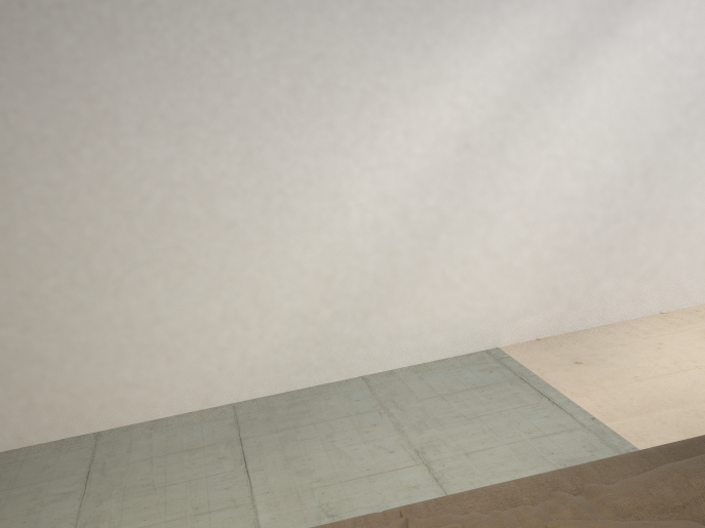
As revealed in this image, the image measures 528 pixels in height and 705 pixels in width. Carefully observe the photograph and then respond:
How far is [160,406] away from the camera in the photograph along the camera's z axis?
398 cm

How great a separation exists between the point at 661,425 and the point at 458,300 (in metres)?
1.24

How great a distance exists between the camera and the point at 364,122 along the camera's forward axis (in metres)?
3.95

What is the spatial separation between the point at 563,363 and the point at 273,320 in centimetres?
126

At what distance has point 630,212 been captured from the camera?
425 cm

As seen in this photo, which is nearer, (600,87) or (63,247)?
(63,247)

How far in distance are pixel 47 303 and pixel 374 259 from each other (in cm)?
141

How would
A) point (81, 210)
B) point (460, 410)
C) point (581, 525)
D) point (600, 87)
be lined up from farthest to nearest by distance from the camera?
point (600, 87) → point (81, 210) → point (460, 410) → point (581, 525)

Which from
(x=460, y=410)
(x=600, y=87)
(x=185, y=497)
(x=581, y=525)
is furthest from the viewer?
(x=600, y=87)

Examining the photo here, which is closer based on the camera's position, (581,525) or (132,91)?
(581,525)

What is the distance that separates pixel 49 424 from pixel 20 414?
0.13 meters

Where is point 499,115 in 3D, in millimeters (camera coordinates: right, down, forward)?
(659, -669, 4057)

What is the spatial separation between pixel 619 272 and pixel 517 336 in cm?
57

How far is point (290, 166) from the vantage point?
392 cm

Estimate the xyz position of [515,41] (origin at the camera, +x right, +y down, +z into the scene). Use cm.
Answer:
(73, -99, 401)

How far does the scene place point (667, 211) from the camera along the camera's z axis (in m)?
4.29

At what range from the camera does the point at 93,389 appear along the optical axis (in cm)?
391

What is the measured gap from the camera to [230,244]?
3.92 meters

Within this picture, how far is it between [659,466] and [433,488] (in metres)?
1.58

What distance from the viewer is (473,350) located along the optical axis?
4215 mm

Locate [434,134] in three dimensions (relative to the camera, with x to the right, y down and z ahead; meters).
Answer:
(0.36, -0.58, 4.01)

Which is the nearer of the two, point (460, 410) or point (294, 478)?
point (294, 478)

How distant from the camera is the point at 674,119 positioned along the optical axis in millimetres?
4222
